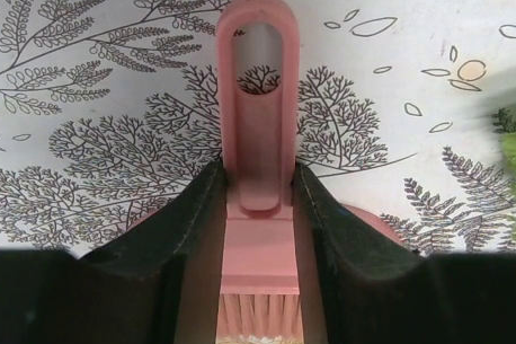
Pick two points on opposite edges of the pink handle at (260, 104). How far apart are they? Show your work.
True span ≈ 2.1 cm
Edges: (220, 104), (296, 104)
Span in the image = 296 − 220 = 76 px
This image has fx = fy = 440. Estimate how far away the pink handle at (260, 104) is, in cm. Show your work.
Depth = focal length × true span ÷ span in the image = 440 × 2.1 ÷ 76 = 12.2 cm
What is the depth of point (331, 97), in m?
0.128
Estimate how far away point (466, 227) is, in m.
0.169
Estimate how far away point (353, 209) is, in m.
0.162
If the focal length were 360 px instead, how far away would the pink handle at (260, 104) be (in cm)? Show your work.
Depth = focal length × true span ÷ span in the image = 360 × 2.1 ÷ 76 = 9.9 cm
